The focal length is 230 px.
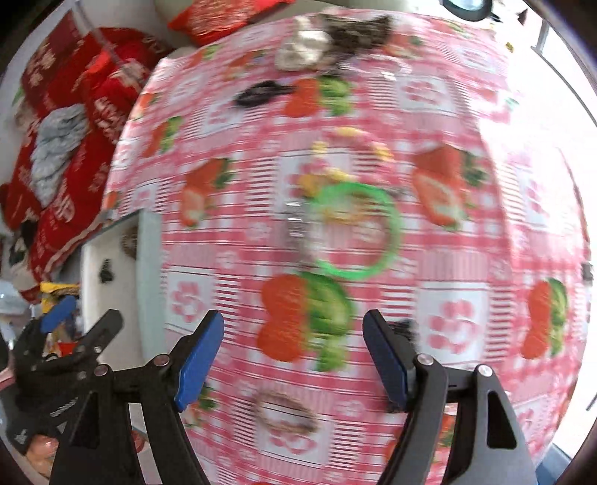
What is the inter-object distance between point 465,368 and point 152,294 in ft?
1.057

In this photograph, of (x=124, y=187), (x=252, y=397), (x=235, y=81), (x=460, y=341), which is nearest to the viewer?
(x=460, y=341)

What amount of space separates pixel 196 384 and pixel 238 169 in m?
0.215

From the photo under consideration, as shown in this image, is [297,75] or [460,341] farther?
[297,75]

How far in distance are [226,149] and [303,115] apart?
9.8 centimetres

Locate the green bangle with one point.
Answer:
(356, 231)

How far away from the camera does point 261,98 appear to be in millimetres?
236

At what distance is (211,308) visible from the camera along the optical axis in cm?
21.5

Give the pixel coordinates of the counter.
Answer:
(466, 112)

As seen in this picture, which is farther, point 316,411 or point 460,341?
point 316,411

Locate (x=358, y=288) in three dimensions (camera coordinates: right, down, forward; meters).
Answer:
(0.053, 0.027, 0.177)

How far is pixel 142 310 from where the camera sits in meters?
0.202

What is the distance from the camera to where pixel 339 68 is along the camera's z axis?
0.214 m

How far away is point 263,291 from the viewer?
20.2 cm

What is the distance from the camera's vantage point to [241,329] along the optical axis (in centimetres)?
20.2

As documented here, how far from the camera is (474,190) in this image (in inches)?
6.09

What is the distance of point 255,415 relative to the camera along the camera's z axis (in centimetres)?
18.4

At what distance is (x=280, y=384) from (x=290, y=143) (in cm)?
23.5

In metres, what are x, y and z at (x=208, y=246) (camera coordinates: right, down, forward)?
(-0.087, -0.008, 0.227)
